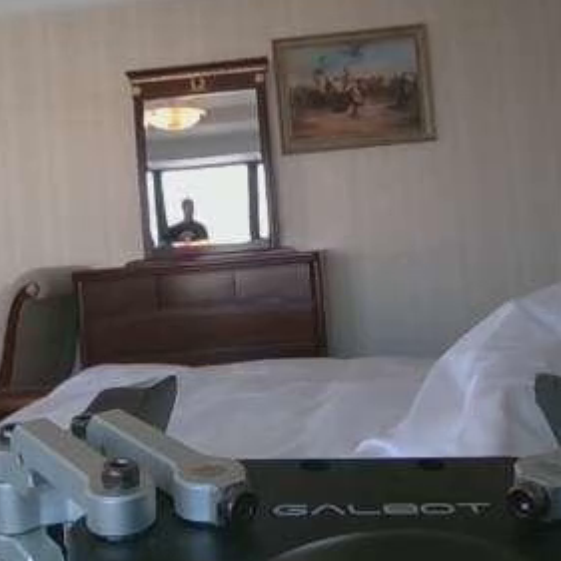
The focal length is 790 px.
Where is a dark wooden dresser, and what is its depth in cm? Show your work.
Position in the image: (234, 308)
Opposite edges: (79, 320), (322, 301)
Span in the image = sqrt((322 - 79)^2 + (320 - 301)^2) = 244 px
True span ≈ 112.7 cm
Distance = focal length * true span / span in the image = 790 * 112.7 / 244 = 364.9 cm
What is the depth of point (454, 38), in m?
4.014
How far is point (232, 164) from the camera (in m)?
4.046
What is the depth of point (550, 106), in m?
3.968
